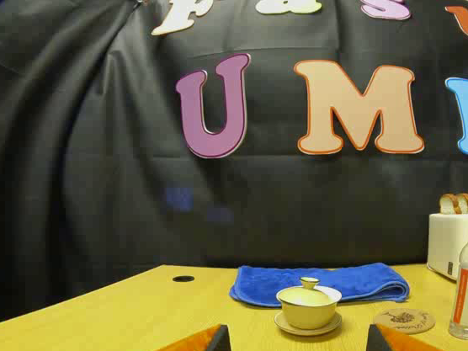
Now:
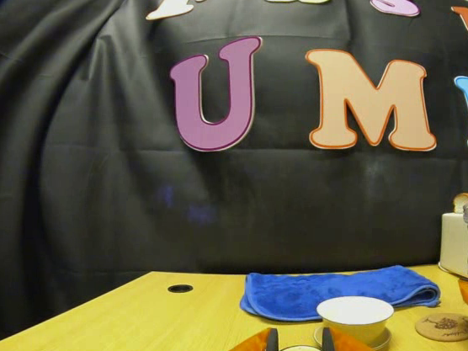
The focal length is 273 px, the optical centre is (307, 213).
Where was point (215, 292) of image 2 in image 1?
[211, 282]
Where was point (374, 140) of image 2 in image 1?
[360, 145]
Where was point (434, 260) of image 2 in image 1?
[423, 259]
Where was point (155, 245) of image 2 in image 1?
[166, 242]
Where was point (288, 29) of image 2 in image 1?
[280, 41]
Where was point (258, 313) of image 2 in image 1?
[242, 299]
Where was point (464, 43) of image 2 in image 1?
[457, 44]
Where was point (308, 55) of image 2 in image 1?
[296, 66]
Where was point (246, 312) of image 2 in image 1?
[232, 299]
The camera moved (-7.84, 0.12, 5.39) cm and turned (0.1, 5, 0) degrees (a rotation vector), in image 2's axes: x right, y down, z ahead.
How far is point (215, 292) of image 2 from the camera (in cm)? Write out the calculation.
Same point in image 1: (211, 282)
Lens distortion: too large to triangulate
Depth by eye ≈ 48.2 cm
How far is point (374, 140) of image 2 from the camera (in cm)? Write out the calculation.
Same point in image 1: (360, 145)
Lens distortion: too large to triangulate
Depth by eye ≈ 59.8 cm
